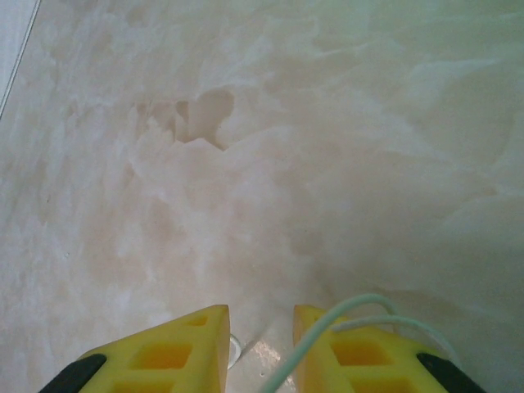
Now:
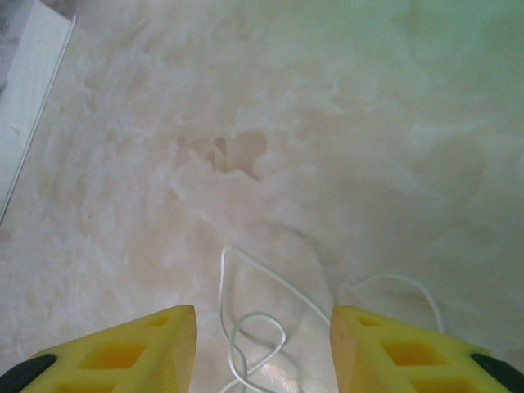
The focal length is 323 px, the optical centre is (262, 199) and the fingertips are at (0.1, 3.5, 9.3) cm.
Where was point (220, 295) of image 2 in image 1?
[175, 291]
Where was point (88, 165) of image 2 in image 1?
[49, 143]
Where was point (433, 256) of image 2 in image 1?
[441, 239]
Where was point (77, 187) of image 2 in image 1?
[38, 168]
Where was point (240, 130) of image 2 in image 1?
[204, 90]
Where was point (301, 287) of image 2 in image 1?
[267, 280]
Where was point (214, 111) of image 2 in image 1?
[176, 71]
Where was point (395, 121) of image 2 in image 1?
[390, 61]
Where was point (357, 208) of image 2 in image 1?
[340, 178]
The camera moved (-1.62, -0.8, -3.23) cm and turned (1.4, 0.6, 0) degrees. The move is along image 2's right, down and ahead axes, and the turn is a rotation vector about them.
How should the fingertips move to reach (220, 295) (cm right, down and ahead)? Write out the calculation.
Same point in image 1: (175, 291)
Lens distortion: small
Without the rotation = (175, 291) rotated by (-1.4, -0.6, 0) degrees = (171, 300)
Disparity in x = 171 - 220 = -49 px
Pixels from centre = 171 - 262 = -91 px
Depth = (focal length · move right - pixels from centre · move ahead) / disparity = (323 · (-1.62) - (-91) · (-3.23)) / (-49) = (-523.26 - 293.93) / (-49) = -817.19 / (-49) = 16.7 cm
Right of the camera = (x - centre x) · depth / focal length = (220 - 262) · 16.7 / 323 = -2.2 cm
Down from the camera = (y - centre y) · depth / focal length = (295 - 199) · 16.7 / 323 = 5.0 cm
From the fingertips = (right, down, depth) - fingertips = (-2.2, 5.0, 16.7) - (0.1, 3.5, 9.3) = (-2.3, 1.5, 7.4) cm
Would closing now pinch that exact spot? no
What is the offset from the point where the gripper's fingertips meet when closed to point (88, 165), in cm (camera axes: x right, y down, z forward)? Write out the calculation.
Same point in image 1: (49, 143)
Lens distortion: small
Without the rotation = (49, 143) rotated by (-1.4, -0.6, 0) degrees = (45, 151)
Disparity in x = 45 - 88 = -43 px
Pixels from centre = 45 - 262 = -217 px
Depth = (focal length · move right - pixels from centre · move ahead) / disparity = (323 · (-1.62) - (-217) · (-3.23)) / (-43) = (-523.26 - 700.91) / (-43) = -1224.17 / (-43) = 28.5 cm
Right of the camera ≈ -15.6 cm
Down from the camera ≈ -3.0 cm
From the fingertips = (right, down, depth) - fingertips = (-15.6, -3.0, 28.5) - (0.1, 3.5, 9.3) = (-15.7, -6.5, 19.2) cm
Would closing now pinch that exact spot? no
